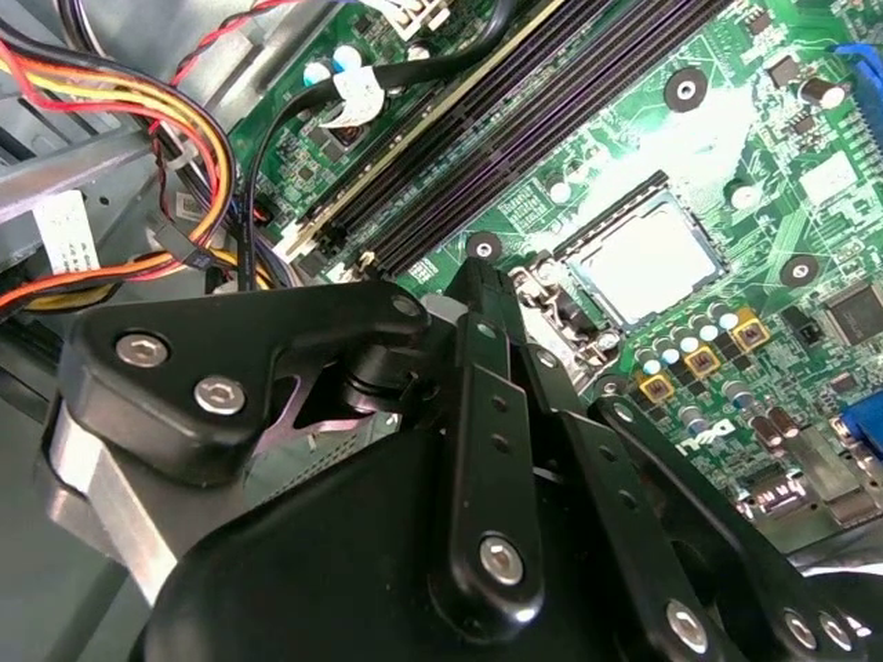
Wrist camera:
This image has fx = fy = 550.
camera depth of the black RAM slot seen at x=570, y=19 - 0.144 metres
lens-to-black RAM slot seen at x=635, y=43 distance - 0.147 metres
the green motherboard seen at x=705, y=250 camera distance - 0.173 metres
